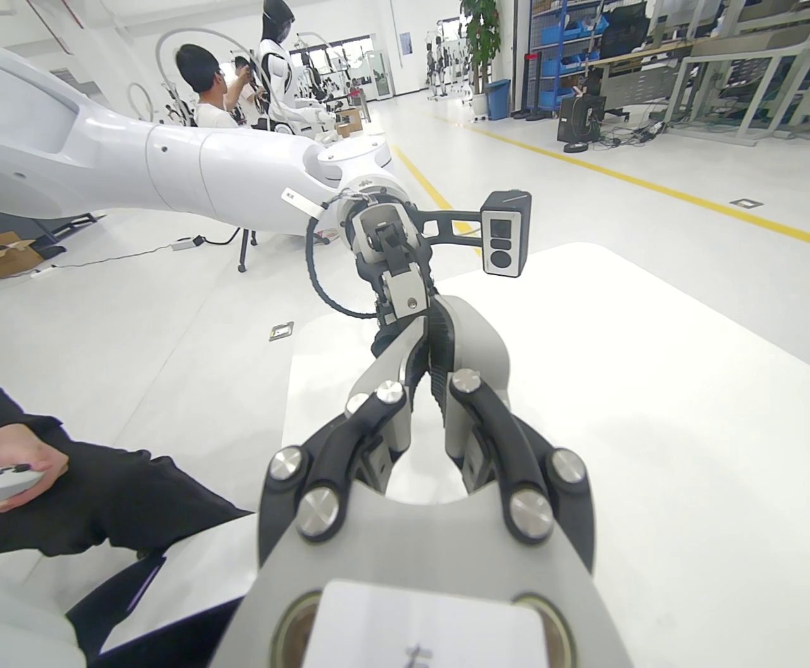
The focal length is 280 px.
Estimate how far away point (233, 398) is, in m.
1.283
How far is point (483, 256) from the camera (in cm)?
24.4
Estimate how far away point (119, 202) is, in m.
0.285
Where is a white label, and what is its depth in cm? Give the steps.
Pixel: (364, 625)
Edges: (314, 624), (542, 624)
Apparent size = 542 - 314 = 228 px
Actual size ≈ 3.6 cm
Distance = focal length * actual size / apparent size = 280 * 3.6 / 228 = 4.4 cm
